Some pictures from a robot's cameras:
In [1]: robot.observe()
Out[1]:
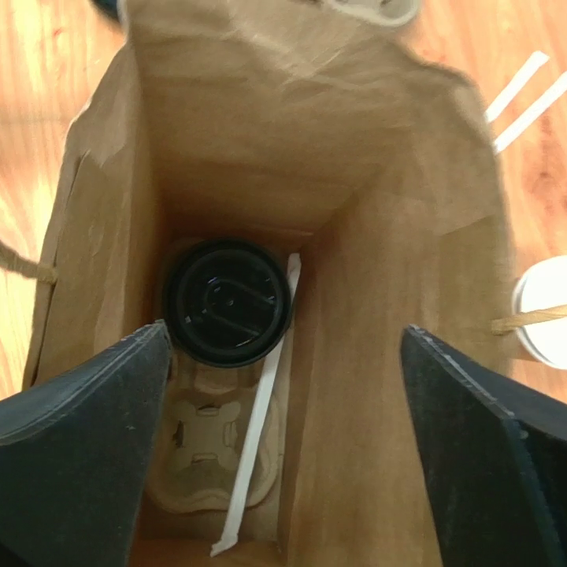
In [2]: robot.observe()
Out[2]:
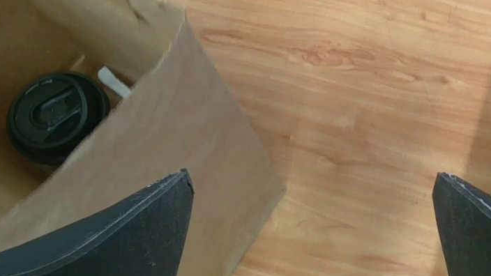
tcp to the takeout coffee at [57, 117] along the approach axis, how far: about 17.8 centimeters
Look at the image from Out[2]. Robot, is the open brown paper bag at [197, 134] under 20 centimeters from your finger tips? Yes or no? yes
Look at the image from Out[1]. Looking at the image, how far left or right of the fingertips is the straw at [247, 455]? left: 3.1 centimeters
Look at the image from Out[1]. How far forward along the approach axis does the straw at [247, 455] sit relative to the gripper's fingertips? about 7.2 centimeters
